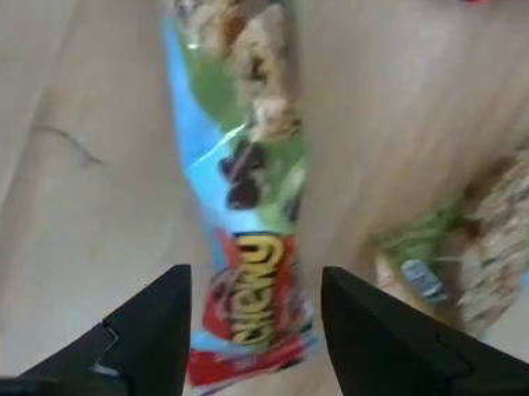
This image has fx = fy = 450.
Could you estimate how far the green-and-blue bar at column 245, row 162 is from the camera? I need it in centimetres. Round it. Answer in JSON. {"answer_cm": 10}
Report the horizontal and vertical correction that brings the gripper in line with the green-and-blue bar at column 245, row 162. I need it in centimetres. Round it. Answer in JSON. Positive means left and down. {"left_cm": 0, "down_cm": -3}
